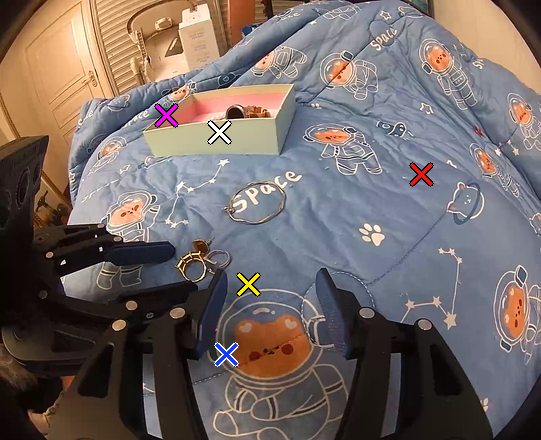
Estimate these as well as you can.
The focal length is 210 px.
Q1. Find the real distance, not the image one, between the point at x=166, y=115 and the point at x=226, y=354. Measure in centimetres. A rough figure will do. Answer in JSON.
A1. {"estimate_cm": 34}

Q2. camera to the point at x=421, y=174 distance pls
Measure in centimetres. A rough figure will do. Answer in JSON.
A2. {"estimate_cm": 18}

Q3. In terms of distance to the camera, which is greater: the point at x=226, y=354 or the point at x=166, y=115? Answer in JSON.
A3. {"estimate": "point at x=166, y=115"}

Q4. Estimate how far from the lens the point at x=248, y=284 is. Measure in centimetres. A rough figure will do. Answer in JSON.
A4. {"estimate_cm": 14}

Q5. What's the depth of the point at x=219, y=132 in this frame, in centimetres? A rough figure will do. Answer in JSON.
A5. {"estimate_cm": 22}

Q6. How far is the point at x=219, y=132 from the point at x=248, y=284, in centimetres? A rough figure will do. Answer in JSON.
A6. {"estimate_cm": 18}

